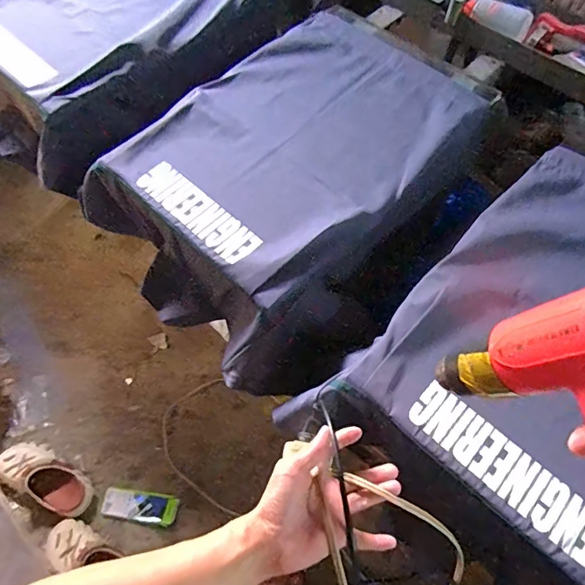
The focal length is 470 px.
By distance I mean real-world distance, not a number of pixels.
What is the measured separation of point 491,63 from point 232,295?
2.290ft

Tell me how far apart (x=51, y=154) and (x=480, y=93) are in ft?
2.764

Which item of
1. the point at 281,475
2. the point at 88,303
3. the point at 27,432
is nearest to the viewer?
the point at 281,475

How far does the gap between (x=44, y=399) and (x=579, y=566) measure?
1.529 meters

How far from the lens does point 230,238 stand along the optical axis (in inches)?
28.21

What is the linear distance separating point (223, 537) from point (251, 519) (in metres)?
0.029

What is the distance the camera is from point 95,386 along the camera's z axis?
61.91 inches

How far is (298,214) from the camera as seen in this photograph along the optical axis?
2.466 ft

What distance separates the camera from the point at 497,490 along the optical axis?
1.758ft

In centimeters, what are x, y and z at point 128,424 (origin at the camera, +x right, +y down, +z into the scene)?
(-51.9, 42.0, 150.9)

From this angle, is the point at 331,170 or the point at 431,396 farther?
the point at 331,170

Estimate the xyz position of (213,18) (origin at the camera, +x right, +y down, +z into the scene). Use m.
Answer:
(-0.171, -0.596, 1.009)

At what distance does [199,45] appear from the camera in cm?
101.5

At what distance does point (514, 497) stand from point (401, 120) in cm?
62.9

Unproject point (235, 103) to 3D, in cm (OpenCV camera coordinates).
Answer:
(-10.4, -35.0, 85.9)

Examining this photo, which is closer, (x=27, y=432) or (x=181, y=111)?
(x=181, y=111)

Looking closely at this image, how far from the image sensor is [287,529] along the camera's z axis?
0.444m

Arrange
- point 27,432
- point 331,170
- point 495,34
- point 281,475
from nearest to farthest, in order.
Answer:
point 281,475 → point 331,170 → point 495,34 → point 27,432

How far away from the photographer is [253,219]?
0.739 meters

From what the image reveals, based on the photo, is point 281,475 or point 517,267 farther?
point 517,267

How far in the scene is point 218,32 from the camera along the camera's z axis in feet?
3.394

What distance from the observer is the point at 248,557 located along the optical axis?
16.77 inches

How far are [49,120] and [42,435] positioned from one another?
3.319 ft
